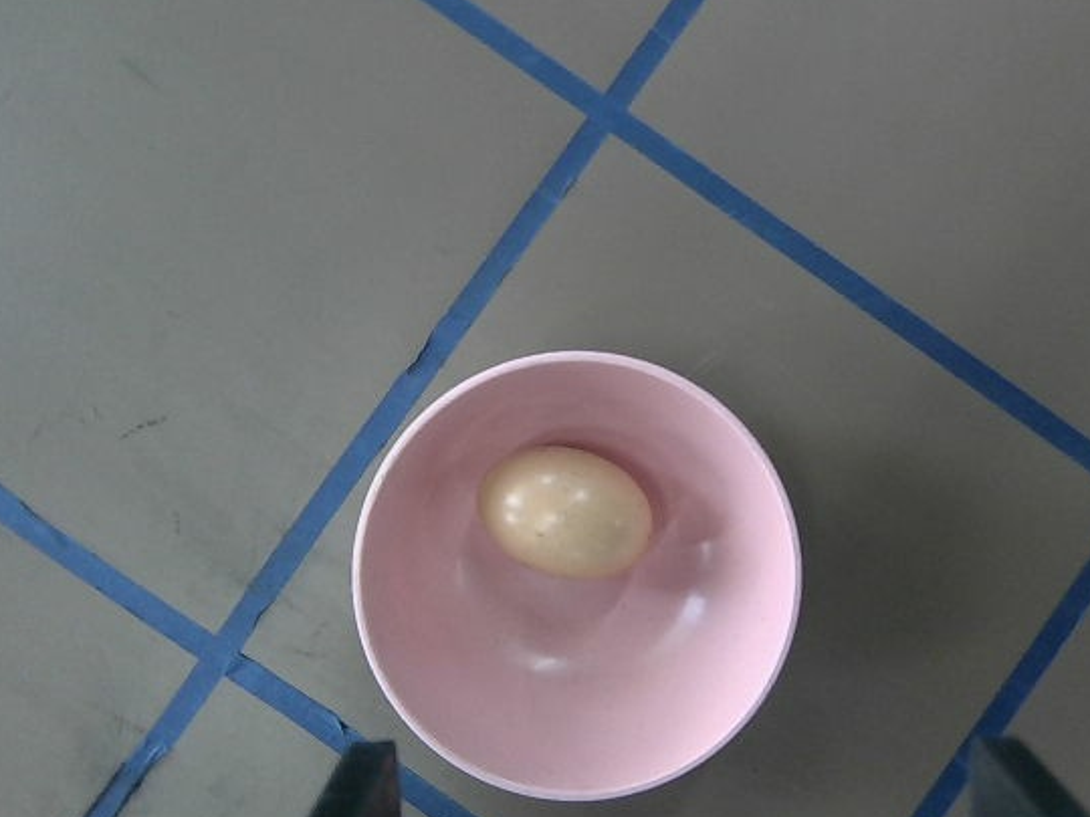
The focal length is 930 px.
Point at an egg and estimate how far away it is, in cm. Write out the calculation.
Position in the image: (566, 513)
Edge pixels: (483, 484), (648, 539)
Apparent span = √((648 - 483)² + (539 - 484)²) = 174 px
Actual span ≈ 5.9 cm
Distance from the camera = focal length · actual span / apparent span = 930 · 5.9 / 174 = 31.5 cm
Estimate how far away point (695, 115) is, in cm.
33.7
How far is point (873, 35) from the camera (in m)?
0.338
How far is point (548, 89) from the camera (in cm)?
33.7
